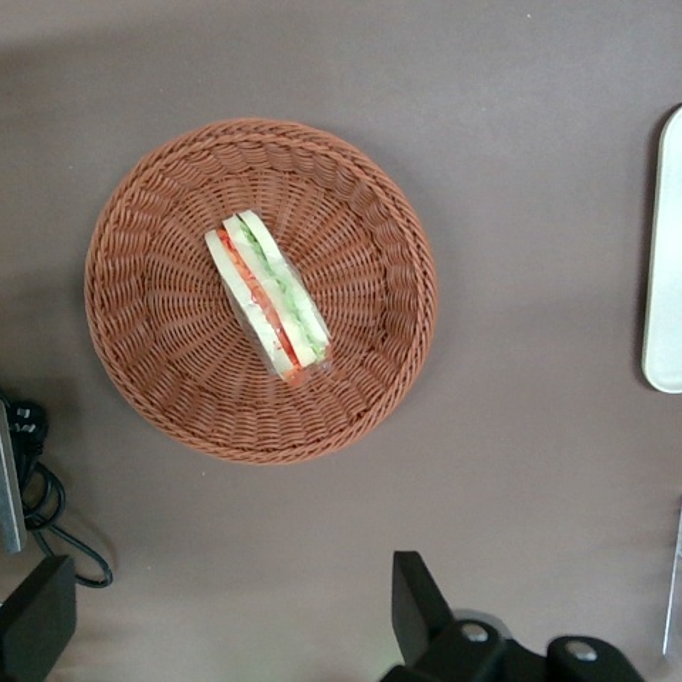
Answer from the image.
<question>Pushing the basket at (171, 344) rightward: does that bring it nearer the image centre?
(1) yes (2) no</question>
<answer>(1)</answer>
<question>If a hand at the photo's centre reaches for the basket at (171, 344), does it go left or right?
(1) right (2) left</question>
<answer>(2)</answer>
